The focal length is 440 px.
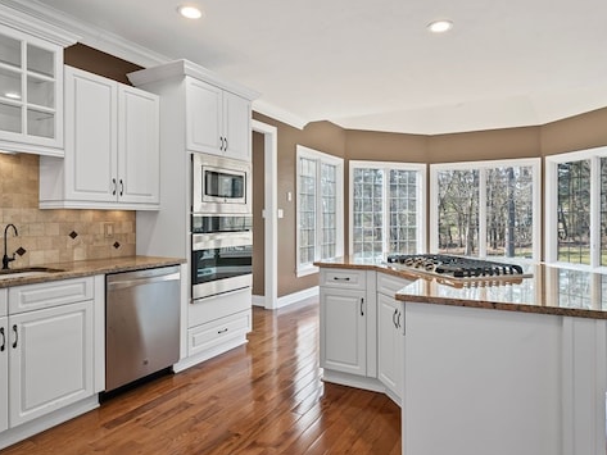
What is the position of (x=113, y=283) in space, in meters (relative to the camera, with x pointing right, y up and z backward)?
(-1.21, -0.36, -2.85)

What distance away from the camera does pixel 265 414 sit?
267cm

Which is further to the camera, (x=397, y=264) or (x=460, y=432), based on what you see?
(x=397, y=264)

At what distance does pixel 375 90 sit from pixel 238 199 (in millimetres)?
1910

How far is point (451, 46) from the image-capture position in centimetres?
332

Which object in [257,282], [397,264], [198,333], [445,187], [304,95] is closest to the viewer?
[397,264]

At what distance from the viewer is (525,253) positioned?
6.69m

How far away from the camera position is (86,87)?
116 inches

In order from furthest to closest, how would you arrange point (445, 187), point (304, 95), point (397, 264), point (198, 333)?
point (445, 187)
point (304, 95)
point (198, 333)
point (397, 264)

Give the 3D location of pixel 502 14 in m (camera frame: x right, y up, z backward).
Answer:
(1.32, 1.41, -2.78)

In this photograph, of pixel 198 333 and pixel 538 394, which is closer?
pixel 538 394

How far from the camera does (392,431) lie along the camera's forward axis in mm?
2448

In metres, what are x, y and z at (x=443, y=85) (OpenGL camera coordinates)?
(1.41, 1.43, -4.28)

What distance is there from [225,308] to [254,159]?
250 centimetres

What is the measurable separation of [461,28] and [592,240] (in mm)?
4175

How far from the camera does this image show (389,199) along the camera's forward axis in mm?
7293

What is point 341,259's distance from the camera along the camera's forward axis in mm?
3264

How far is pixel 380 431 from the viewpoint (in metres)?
2.45

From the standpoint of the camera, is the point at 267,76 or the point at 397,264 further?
the point at 267,76

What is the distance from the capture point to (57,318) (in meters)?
2.53

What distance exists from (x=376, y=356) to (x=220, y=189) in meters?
1.82

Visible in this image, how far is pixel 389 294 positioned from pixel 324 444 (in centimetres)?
94

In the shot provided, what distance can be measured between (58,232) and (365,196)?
16.1 feet
